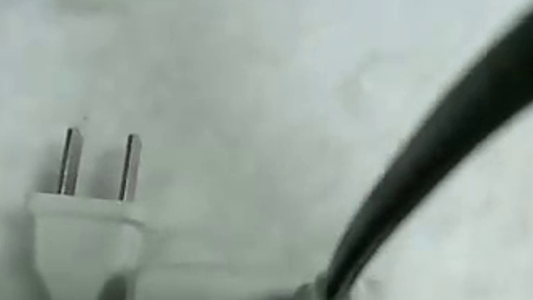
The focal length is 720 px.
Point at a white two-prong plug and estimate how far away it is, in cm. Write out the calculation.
Position in the image: (88, 238)
Endpoints: (34, 262), (138, 258)
Apparent span = √((138 - 34)² + (262 - 258)²) = 104 px
True span ≈ 2.1 cm
Distance = focal length × true span / apparent span = 720 × 2.1 / 104 = 14.5 cm
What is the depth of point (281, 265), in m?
0.160
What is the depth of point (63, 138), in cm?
16.5
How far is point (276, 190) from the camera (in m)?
0.165
